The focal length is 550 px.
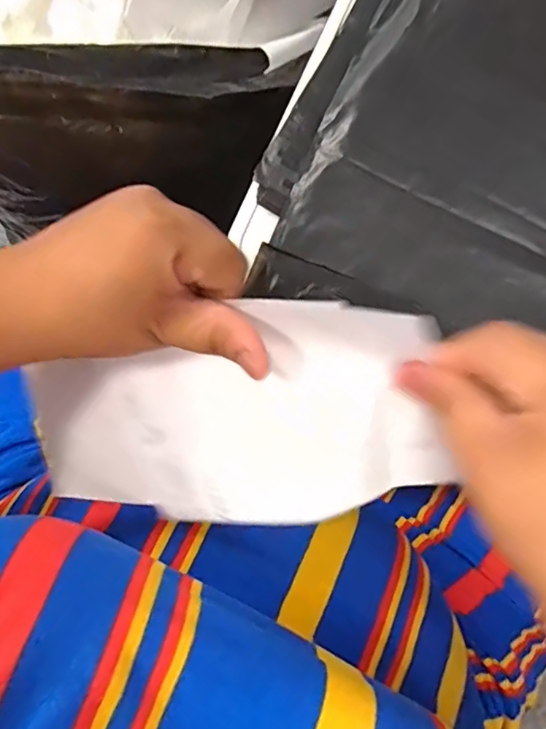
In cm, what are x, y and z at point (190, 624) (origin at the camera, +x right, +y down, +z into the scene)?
(-2.9, 9.3, 19.7)

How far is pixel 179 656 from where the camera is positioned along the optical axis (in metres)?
0.187

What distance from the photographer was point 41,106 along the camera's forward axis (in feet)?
1.261

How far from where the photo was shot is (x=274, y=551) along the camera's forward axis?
11.19 inches

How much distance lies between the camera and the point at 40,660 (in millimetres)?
170

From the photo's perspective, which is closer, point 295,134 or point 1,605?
point 1,605

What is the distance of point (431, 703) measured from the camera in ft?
0.912

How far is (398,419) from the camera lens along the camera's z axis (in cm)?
22.9

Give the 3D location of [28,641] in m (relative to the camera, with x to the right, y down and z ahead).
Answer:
(-0.077, 0.087, 0.172)

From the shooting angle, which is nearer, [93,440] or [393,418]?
[393,418]

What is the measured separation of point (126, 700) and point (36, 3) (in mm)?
507

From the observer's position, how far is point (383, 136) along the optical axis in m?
0.340

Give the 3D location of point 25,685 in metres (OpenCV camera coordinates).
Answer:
(-0.074, 0.096, 0.164)

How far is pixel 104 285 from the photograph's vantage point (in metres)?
0.194

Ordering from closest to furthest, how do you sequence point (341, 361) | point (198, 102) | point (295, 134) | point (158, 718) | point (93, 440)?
1. point (158, 718)
2. point (341, 361)
3. point (93, 440)
4. point (295, 134)
5. point (198, 102)

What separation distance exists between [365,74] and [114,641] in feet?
1.111

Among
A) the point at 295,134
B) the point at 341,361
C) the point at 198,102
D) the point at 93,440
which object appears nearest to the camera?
the point at 341,361

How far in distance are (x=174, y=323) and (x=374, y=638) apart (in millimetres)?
187

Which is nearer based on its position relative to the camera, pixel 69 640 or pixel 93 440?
pixel 69 640

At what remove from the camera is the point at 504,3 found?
33.9cm

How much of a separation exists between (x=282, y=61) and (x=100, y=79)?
0.455 feet

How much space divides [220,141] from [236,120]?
0.022m

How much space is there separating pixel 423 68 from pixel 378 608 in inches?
12.56
